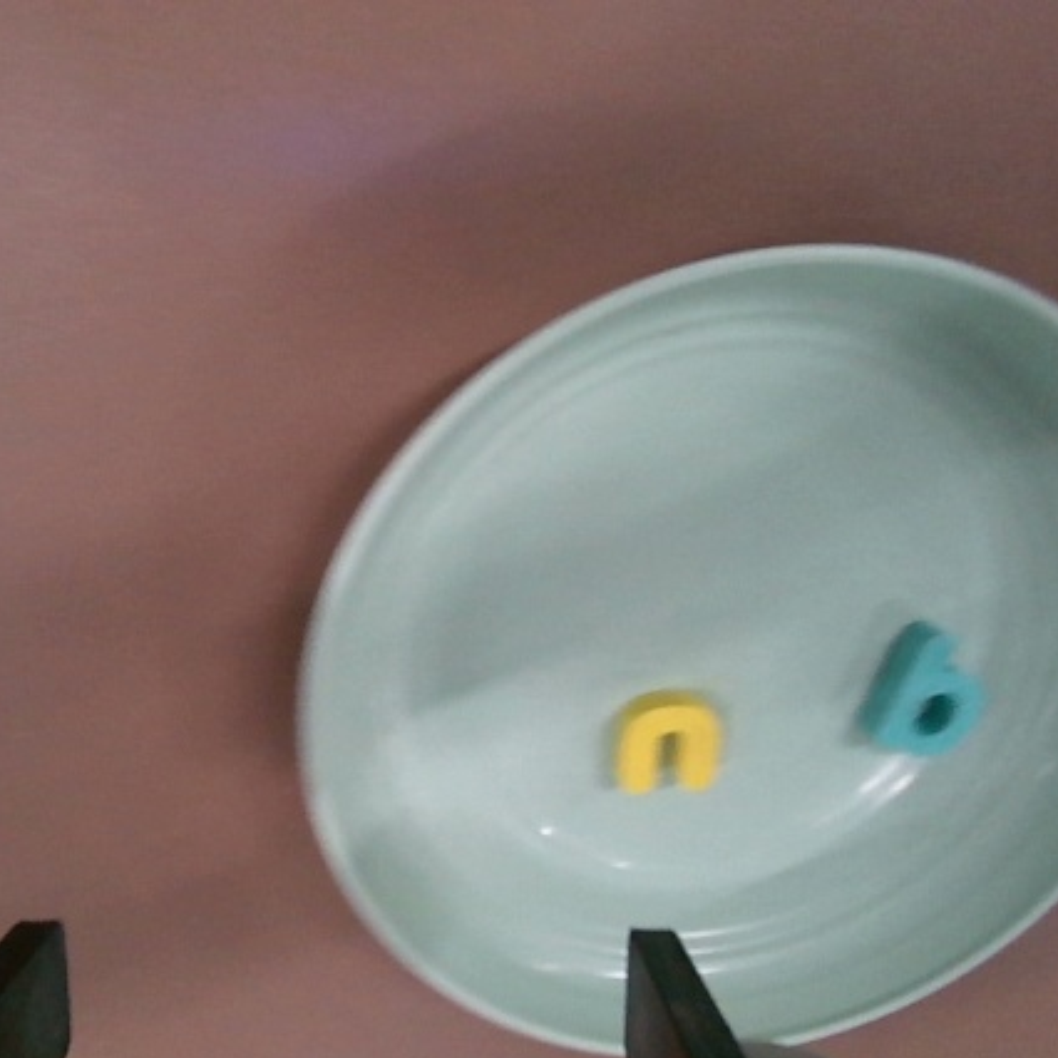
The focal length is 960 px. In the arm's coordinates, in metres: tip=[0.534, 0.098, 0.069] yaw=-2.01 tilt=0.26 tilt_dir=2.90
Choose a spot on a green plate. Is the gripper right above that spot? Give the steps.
Green plate: at (773, 458)
Where the gripper would land: (354, 781)
Offset right in the image ≈ 0.093 m
Offset up in the image ≈ 0.068 m
Image right, in the arm's axes = (cos(yaw), sin(yaw)) = (cos(-2.01), sin(-2.01)) = (-0.425, -0.905)
Image up, in the arm's axes = (-sin(yaw), cos(yaw)) = (0.905, -0.425)
Move = offset right × image right + offset up × image up = 0.093 × (-0.425, -0.905) + 0.068 × (0.905, -0.425) = (0.022, -0.113) m
Goal = tip + move = (0.534, 0.098) + (0.022, -0.113) = (0.556, -0.015) m
Distance to move = √(0.022² + (-0.113)²) = 0.115 m
Lined up (within 0.02 m)? 0.115 ≥ 0.02, so no
